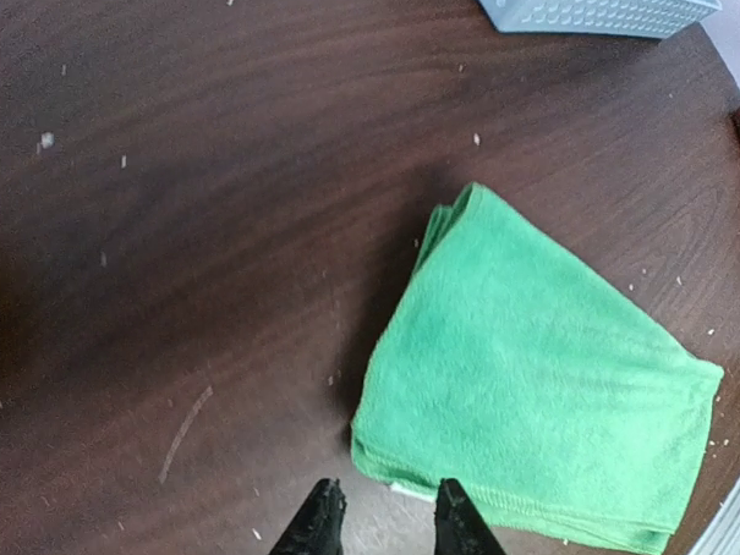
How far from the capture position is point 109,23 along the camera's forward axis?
7.41 inches

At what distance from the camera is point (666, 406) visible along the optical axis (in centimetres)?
22.8

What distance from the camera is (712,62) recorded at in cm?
36.4

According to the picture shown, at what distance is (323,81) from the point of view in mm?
216

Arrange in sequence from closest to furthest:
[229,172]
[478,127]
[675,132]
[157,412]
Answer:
[157,412], [229,172], [478,127], [675,132]

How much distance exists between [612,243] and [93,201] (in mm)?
319

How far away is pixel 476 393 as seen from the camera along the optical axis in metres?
0.19

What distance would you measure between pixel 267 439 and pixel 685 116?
1.509 ft

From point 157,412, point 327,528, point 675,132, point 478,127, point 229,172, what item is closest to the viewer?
point 327,528

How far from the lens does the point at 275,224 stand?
0.20 metres

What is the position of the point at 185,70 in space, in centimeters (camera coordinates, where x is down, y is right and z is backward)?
(-11.7, -10.5, -19.7)

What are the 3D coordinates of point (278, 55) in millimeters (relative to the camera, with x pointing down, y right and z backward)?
(-128, -54, -211)

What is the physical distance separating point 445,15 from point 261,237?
203 millimetres

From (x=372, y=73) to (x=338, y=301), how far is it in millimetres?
135

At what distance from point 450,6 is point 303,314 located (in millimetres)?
237

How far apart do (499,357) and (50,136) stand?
0.27 metres

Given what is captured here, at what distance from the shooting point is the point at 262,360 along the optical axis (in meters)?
0.19

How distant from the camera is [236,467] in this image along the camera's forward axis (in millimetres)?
176

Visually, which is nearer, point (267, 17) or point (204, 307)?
point (204, 307)

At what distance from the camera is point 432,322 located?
0.621ft

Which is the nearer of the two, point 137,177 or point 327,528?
point 327,528

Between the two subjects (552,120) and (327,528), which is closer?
(327,528)

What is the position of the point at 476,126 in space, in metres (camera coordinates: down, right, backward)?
(-0.093, 0.065, -0.236)
